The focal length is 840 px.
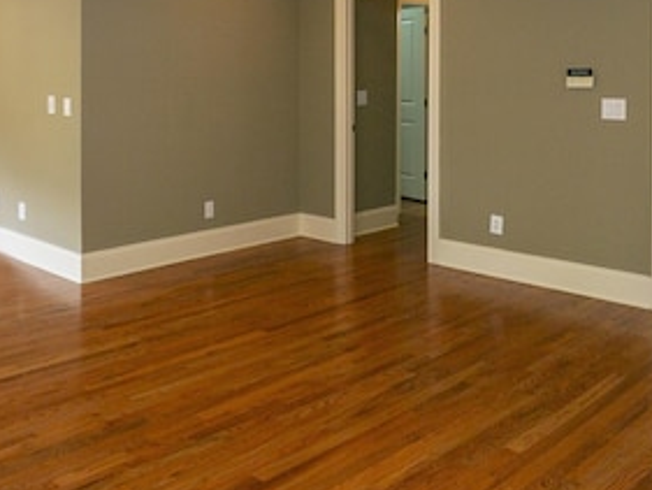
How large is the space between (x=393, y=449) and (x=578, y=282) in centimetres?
285

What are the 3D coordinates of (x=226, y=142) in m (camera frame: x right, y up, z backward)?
(-0.77, 0.79, -6.38)

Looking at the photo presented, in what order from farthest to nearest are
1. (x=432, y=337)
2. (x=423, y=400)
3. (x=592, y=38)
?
(x=592, y=38) → (x=432, y=337) → (x=423, y=400)

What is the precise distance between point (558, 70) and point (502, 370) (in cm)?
233

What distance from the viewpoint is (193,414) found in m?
3.47

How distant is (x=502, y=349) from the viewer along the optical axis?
14.9ft

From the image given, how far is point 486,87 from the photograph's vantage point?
600cm

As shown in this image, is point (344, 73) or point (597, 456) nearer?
point (597, 456)

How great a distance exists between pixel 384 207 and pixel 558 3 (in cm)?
262

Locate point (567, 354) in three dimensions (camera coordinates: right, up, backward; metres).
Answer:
(1.15, -0.52, -4.52)

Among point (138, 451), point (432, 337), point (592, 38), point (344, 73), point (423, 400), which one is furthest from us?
point (344, 73)

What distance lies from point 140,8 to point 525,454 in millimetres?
3810

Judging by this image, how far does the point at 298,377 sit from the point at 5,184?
10.7ft

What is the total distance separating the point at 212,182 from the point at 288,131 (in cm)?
96

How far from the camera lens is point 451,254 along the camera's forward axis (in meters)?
6.33

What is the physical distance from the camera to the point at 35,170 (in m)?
5.72

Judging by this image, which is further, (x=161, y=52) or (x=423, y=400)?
(x=161, y=52)

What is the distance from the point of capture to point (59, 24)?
5.34 meters

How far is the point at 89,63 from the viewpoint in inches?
208

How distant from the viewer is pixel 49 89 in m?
5.51

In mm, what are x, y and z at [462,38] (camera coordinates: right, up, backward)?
(933, 1457, -6039)

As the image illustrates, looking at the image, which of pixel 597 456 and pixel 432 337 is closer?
pixel 597 456

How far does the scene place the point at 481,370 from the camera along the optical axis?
420 centimetres
